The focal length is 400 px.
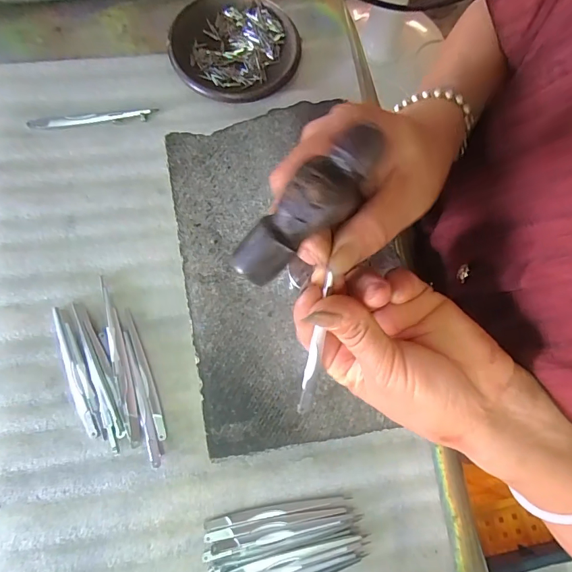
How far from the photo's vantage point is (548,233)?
0.700 feet

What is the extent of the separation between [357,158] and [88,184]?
0.959 ft

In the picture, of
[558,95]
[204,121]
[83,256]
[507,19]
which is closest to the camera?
[558,95]

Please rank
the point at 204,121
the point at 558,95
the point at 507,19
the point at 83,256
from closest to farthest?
1. the point at 558,95
2. the point at 507,19
3. the point at 83,256
4. the point at 204,121

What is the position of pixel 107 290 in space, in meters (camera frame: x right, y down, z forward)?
(-0.142, 0.004, 0.323)

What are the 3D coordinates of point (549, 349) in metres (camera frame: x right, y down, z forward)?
(0.138, 0.033, 0.205)

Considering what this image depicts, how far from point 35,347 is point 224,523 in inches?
7.61

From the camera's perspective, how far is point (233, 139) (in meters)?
0.30

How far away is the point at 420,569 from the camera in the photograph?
279 mm

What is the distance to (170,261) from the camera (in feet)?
1.08

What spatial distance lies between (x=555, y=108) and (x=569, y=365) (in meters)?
0.13

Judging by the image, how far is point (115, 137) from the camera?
35.9 centimetres

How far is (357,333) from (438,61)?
1092mm

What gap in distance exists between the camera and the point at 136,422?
29.3 centimetres

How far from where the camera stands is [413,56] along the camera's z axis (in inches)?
40.64

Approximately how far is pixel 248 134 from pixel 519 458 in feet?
0.88

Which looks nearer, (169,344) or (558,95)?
(558,95)

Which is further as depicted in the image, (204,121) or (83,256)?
(204,121)

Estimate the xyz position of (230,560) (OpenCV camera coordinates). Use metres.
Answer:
(-0.039, 0.193, 0.270)

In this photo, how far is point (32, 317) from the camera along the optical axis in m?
0.31

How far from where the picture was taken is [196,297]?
0.27 meters

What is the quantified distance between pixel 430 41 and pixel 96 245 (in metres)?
1.04
